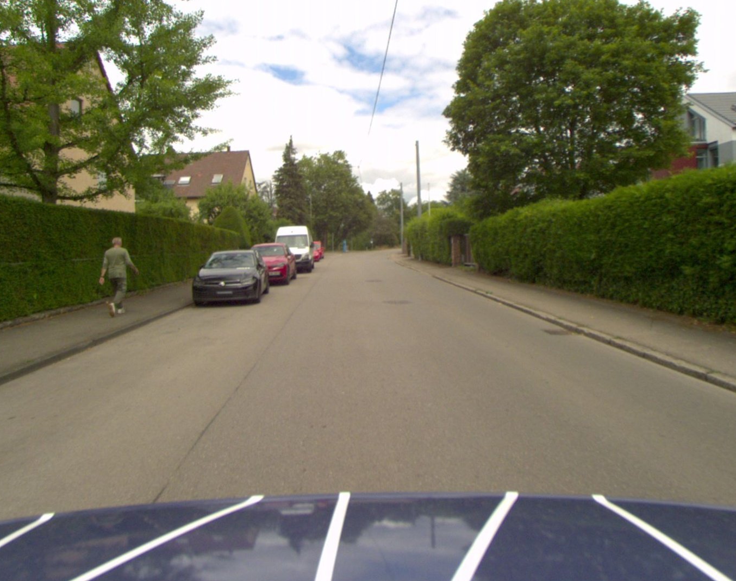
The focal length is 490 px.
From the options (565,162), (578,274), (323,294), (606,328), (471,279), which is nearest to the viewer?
(606,328)

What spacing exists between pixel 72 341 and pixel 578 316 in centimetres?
984

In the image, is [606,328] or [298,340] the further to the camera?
[606,328]

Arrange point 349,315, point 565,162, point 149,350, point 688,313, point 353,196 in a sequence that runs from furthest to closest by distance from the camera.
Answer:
point 353,196 → point 565,162 → point 349,315 → point 688,313 → point 149,350

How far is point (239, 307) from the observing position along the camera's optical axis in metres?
13.3

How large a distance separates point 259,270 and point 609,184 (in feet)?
49.2

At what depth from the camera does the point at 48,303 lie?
32.7ft

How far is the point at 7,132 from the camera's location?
9281 mm

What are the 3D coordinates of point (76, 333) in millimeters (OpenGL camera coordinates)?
(-5511, -792, -9160)

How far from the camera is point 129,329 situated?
9.72m

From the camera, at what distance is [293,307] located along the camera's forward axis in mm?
12809

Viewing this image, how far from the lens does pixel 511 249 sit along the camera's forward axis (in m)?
16.7

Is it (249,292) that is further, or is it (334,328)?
(249,292)

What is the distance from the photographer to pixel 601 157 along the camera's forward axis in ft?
67.4

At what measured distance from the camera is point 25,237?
9.12 m

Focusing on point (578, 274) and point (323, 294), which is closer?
point (578, 274)

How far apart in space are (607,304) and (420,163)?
27.6 metres

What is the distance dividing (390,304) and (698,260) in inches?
276

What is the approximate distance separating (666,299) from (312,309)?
24.5 ft

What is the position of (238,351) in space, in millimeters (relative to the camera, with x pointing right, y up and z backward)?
(-2067, -944, -7820)

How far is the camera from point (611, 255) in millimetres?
10600

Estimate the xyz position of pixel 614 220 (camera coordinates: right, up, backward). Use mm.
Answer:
(4903, 1438, -10065)

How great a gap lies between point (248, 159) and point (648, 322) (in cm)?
4813
